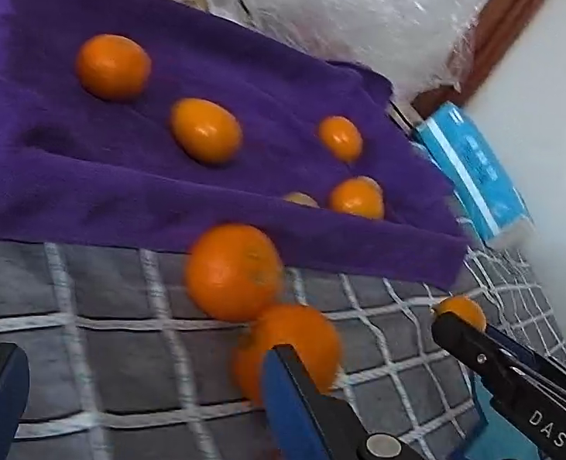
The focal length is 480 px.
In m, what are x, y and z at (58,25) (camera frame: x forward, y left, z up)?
(0.247, 0.129, 0.127)

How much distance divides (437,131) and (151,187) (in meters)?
0.427

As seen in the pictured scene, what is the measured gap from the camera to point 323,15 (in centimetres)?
42.4

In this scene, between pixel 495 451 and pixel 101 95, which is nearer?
pixel 101 95

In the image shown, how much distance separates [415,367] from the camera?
0.872 ft

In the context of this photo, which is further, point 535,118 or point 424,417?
point 535,118

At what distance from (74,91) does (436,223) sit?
27.7 centimetres

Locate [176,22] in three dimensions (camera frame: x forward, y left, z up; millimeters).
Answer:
(324, 72, 154)

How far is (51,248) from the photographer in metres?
0.164

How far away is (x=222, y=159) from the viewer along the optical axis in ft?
0.827

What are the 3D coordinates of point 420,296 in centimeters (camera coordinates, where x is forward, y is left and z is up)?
(31.7, -9.6, -4.4)

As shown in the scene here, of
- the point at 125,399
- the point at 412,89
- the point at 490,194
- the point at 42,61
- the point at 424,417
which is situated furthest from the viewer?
the point at 412,89

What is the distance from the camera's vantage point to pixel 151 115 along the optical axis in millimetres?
257

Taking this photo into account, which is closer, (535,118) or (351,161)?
(351,161)

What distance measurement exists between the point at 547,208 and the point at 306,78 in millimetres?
462

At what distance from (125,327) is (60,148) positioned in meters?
0.070

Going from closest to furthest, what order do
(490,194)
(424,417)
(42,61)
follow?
(42,61) → (424,417) → (490,194)

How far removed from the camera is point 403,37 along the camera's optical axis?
1.839 feet

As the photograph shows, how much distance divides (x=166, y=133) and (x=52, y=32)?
0.308 feet

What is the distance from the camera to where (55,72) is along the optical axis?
224 mm

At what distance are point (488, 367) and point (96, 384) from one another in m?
0.168

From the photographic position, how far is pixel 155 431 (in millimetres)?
145

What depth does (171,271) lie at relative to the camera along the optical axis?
198 mm
